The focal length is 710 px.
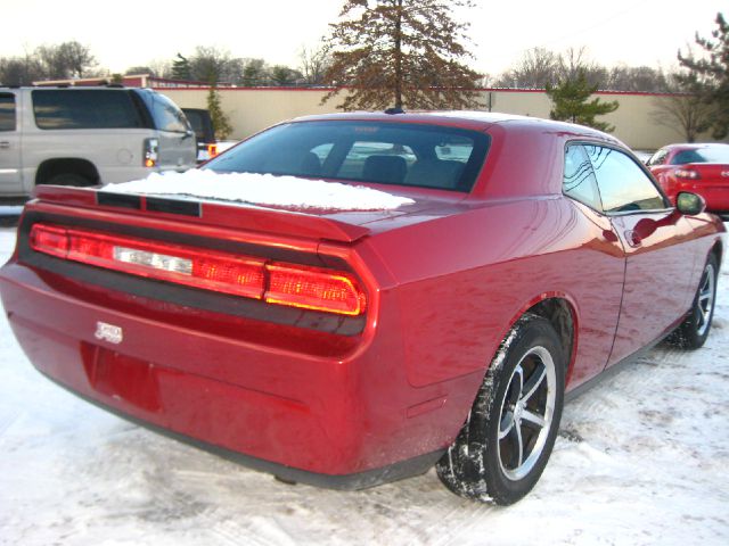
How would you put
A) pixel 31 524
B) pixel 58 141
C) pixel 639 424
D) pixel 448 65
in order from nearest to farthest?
pixel 31 524 → pixel 639 424 → pixel 58 141 → pixel 448 65

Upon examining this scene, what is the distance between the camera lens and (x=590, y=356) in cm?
314

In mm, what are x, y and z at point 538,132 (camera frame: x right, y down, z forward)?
(753, -610, 3061)

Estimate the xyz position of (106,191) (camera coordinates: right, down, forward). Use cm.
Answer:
(-88, -28, 242)

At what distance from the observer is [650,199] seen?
12.9 ft

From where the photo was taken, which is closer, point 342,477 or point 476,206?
point 342,477

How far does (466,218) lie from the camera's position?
2324 millimetres

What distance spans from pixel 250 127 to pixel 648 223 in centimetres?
3882

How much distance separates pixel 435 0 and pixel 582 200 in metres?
24.6

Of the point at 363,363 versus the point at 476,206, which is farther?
the point at 476,206

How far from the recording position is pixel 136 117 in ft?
30.7

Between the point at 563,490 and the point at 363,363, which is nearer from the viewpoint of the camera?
the point at 363,363

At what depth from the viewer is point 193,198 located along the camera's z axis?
237 centimetres

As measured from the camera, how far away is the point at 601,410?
357cm

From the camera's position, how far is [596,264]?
297cm

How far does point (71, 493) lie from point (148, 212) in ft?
3.64

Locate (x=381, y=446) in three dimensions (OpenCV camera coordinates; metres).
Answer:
(0.05, 0.49, 2.00)

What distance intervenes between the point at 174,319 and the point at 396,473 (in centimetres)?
82

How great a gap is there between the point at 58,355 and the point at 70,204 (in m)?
0.54

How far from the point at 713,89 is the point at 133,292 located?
4321 centimetres

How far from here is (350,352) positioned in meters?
1.86

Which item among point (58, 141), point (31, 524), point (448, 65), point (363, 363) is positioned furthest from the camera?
point (448, 65)

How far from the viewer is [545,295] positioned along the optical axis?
2.62 meters
